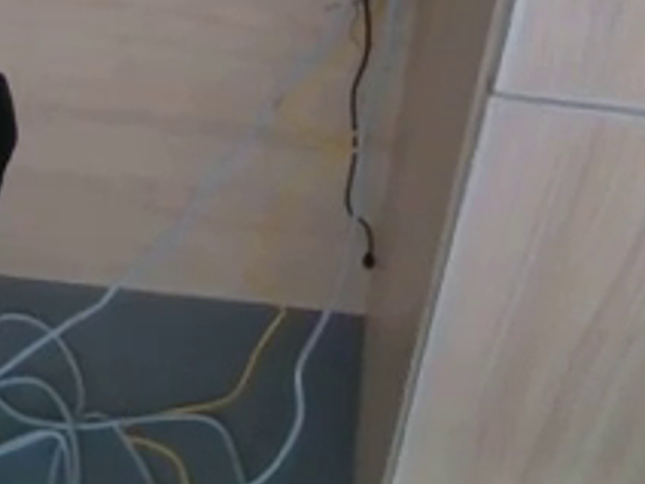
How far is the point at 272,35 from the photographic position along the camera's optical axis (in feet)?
3.46

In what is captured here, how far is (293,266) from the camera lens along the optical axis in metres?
1.32

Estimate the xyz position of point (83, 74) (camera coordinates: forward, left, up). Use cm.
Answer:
(111.9, 26.1, 18.6)

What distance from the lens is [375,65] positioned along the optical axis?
1.04 m

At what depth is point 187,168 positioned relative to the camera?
3.968 feet

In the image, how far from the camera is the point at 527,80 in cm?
48.9

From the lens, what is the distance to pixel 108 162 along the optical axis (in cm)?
121.6

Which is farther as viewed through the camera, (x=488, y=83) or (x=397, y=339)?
(x=397, y=339)

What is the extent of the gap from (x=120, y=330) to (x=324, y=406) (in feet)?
0.94

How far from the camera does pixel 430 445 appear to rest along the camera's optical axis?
734mm

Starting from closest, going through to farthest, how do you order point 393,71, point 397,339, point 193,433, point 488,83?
point 488,83 → point 397,339 → point 393,71 → point 193,433

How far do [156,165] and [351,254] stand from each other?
0.888ft

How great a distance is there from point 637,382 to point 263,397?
2.287 ft

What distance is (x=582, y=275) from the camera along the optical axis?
588 mm

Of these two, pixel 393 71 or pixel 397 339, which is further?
pixel 393 71

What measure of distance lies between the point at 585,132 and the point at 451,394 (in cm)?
24.0

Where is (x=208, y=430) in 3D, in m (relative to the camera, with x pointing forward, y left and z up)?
(1.264, 0.134, -0.229)

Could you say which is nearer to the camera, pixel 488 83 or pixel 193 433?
pixel 488 83

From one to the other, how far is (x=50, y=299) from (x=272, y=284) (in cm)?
29.6

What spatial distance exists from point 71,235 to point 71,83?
0.839 feet

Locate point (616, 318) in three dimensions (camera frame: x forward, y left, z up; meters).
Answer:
(0.614, -0.180, -0.046)

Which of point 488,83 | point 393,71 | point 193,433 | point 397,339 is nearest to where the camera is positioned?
point 488,83

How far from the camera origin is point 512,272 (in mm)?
591
